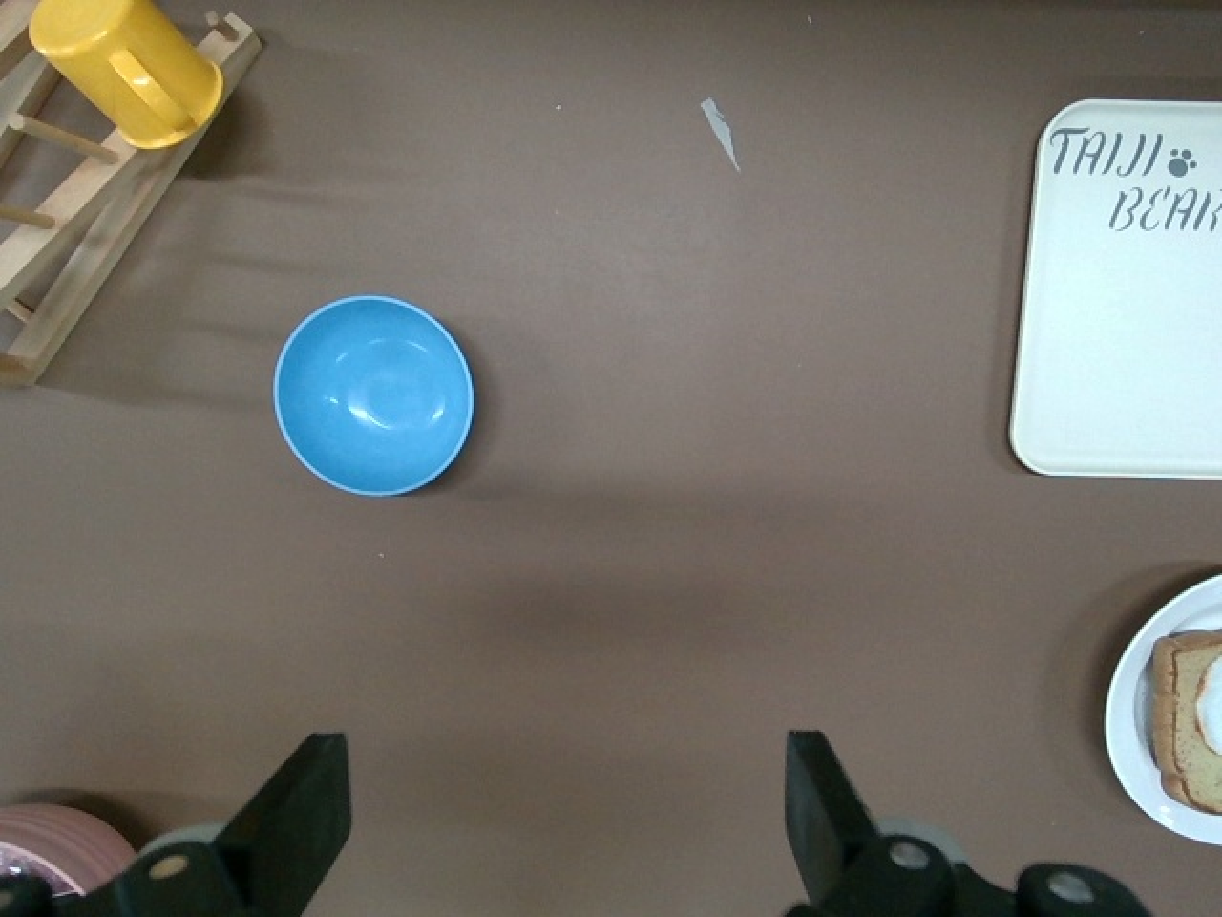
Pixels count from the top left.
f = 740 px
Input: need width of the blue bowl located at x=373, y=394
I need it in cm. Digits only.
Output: 13.4
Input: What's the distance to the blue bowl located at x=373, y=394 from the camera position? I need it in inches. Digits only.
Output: 21.0
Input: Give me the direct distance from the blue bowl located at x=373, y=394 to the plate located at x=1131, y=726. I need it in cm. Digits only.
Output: 62.5
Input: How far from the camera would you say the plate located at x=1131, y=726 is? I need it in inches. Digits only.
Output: 22.2
